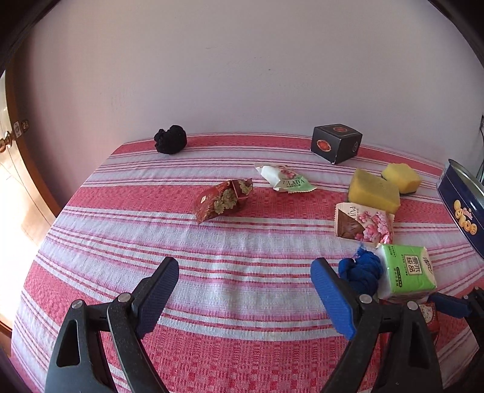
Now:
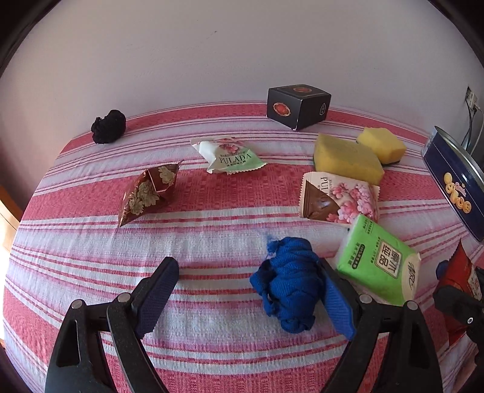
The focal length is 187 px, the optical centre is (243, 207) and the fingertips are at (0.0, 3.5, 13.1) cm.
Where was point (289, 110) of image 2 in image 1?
[330, 146]
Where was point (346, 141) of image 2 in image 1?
[373, 176]
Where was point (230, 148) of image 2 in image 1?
[289, 174]
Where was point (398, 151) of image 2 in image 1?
[415, 183]
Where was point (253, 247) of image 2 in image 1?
[307, 246]
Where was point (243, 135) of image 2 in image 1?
[293, 164]
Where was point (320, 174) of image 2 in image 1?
[349, 204]
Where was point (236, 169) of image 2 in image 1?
[295, 189]
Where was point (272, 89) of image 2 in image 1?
[316, 128]
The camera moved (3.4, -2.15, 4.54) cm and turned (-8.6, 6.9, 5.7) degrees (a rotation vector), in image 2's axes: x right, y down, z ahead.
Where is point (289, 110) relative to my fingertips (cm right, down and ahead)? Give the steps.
In image 1: (330, 146)
Lens distortion: too large to triangulate
Depth ≈ 20.6 cm
Right of the camera ≈ 5.7 cm
Down from the camera ≈ -12.3 cm
Offset = (right, down, depth) - fingertips = (5.7, -12.3, 20.6) - (0.0, 3.5, 13.1) = (5.7, -15.8, 7.5) cm
Would closing now pinch that exact spot? no
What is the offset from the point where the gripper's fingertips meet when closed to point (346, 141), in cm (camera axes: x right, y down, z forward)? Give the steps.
In image 1: (373, 176)
Lens distortion: too large to triangulate
Depth ≈ 16.0 cm
Right of the camera ≈ 10.4 cm
Down from the camera ≈ -6.7 cm
Offset = (right, down, depth) - fingertips = (10.4, -6.7, 16.0) - (0.0, 3.5, 13.1) = (10.4, -10.2, 2.9) cm
Would closing now pinch that exact spot? no
